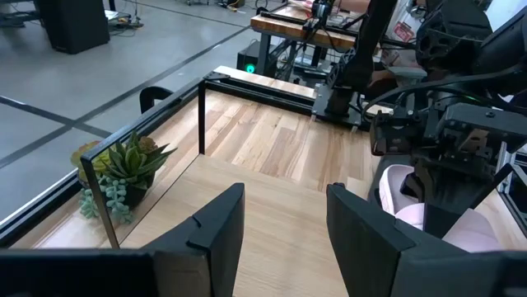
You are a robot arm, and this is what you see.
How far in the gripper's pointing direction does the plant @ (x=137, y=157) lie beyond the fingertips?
about 22.9 cm
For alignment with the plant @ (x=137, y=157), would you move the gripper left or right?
left
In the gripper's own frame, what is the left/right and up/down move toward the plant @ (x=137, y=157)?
left: 17.9 cm, down: 7.3 cm
